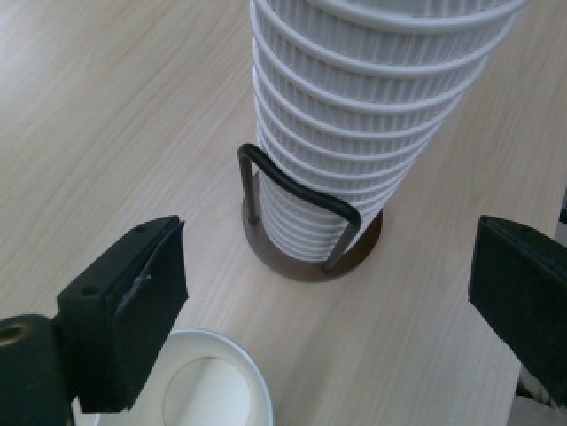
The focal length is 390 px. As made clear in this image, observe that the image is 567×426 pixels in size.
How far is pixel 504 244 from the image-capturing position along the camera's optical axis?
0.082 m

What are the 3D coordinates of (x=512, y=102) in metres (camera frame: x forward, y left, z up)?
(0.361, -0.219, 0.106)

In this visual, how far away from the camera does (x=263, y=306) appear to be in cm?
27.7

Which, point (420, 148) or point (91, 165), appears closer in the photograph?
point (420, 148)

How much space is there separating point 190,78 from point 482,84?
27.6cm

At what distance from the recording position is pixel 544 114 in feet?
1.173

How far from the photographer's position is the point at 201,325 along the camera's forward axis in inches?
10.63

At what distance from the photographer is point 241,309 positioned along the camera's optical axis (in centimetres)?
27.5

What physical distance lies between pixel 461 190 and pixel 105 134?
301 millimetres

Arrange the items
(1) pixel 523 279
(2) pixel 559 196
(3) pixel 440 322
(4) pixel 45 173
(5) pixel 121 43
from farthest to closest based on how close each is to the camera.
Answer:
(5) pixel 121 43
(2) pixel 559 196
(4) pixel 45 173
(3) pixel 440 322
(1) pixel 523 279

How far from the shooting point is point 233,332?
0.270 metres

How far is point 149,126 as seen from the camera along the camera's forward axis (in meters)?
0.324

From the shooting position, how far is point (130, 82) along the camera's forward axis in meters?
0.338

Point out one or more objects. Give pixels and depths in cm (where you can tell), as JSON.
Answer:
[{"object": "dark wire holder", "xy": [305, 261]}, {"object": "single blue cup", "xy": [211, 391], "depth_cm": 25.5}]

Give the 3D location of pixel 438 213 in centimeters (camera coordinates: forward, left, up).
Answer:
(31.3, -12.7, -0.1)

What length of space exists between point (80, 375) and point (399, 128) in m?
0.111

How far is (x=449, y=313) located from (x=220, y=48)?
301mm

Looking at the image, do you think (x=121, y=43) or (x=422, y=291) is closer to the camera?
(x=422, y=291)
